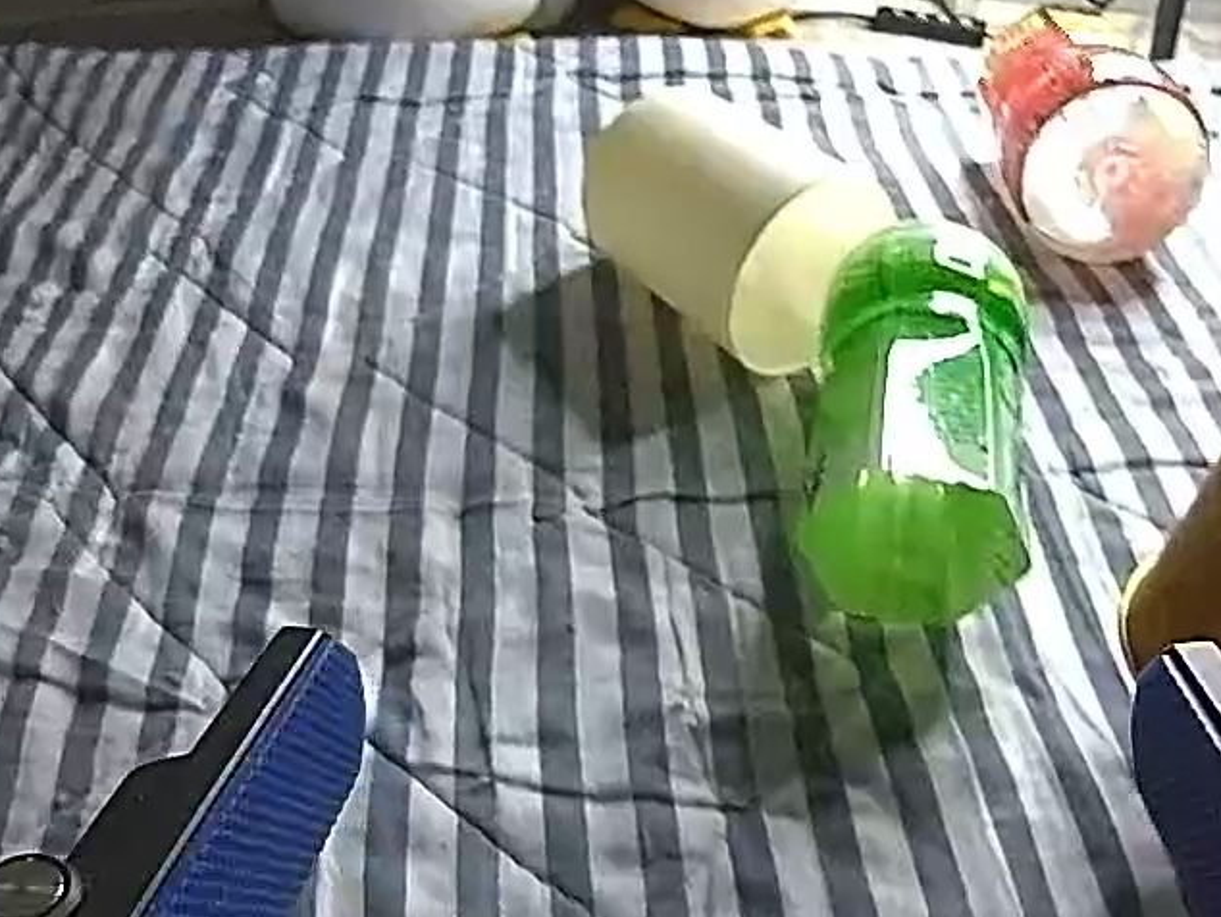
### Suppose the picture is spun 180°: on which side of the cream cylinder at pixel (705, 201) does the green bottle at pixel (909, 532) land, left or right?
left

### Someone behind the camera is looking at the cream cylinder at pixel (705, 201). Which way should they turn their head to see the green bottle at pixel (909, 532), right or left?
right

